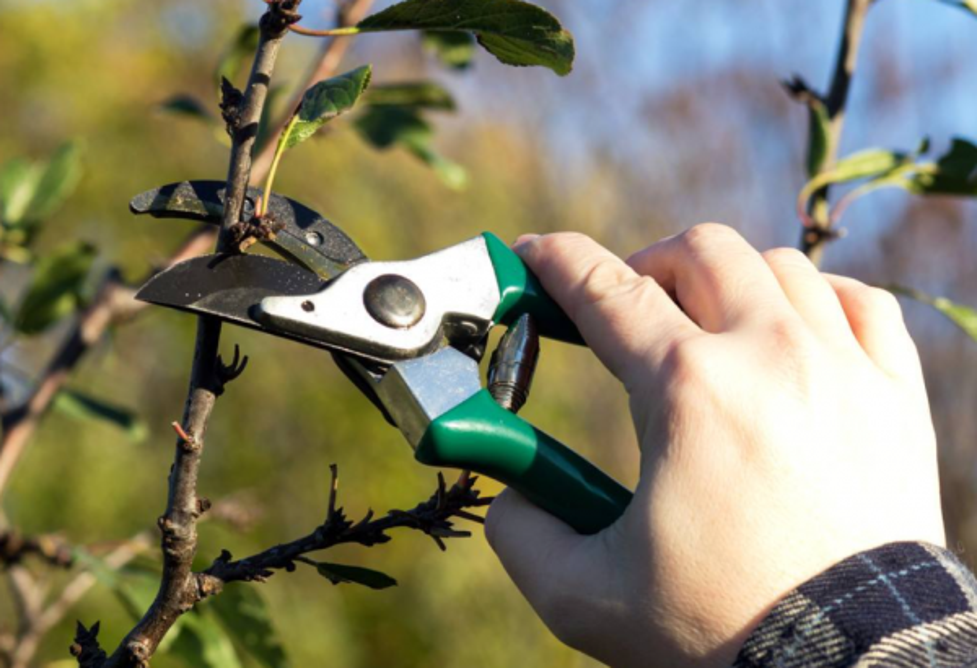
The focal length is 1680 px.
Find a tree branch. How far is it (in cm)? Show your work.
Position in the image: (352, 531)
Endpoints: (196, 577), (489, 499)
Size in the image = sqrt((489 - 196)**2 + (577 - 499)**2) = 303 px
Real size ~ 8.4 cm
Depth = focal length * real size / size in the image = 1680 * 8.4 / 303 = 46.6 cm
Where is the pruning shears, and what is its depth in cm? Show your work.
Position in the image: (404, 338)
Endpoints: (150, 191), (629, 494)
Size in the image = sqrt((629 - 150)**2 + (494 - 191)**2) = 567 px
Real size ~ 17.0 cm
Depth = focal length * real size / size in the image = 1680 * 17.0 / 567 = 50.4 cm
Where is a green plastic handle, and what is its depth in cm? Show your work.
Position in the image: (523, 463)
Endpoints: (437, 419), (622, 512)
Size in the image = sqrt((622 - 437)**2 + (512 - 419)**2) = 207 px
Real size ~ 6.0 cm
Depth = focal length * real size / size in the image = 1680 * 6.0 / 207 = 48.7 cm
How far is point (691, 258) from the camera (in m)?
0.51
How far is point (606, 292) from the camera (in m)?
0.50
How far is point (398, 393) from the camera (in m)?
0.50
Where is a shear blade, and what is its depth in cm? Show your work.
Position in the image: (243, 297)
Endpoints: (171, 268), (383, 362)
Size in the image = sqrt((383 - 171)**2 + (362 - 268)**2) = 232 px
Real size ~ 6.5 cm
Depth = focal length * real size / size in the image = 1680 * 6.5 / 232 = 47.1 cm
